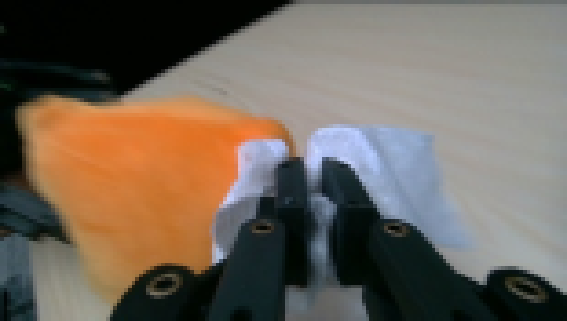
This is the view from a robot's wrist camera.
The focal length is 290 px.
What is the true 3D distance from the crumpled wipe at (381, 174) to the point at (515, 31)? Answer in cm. 34.6 cm.
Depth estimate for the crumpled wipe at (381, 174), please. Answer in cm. 10.6 cm.
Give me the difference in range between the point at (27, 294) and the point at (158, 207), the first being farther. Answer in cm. 97.4 cm.
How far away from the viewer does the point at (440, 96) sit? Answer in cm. 27.2 cm.
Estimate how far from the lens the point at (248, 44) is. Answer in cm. 52.2 cm.
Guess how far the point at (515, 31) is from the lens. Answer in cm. 32.3 cm.
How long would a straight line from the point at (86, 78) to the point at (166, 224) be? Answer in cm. 12.2 cm.
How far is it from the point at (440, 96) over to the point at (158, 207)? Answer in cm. 26.2 cm.
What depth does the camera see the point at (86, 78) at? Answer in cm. 17.7 cm.
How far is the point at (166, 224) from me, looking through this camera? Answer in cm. 11.7 cm.
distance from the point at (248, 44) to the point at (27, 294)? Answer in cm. 129.9 cm.
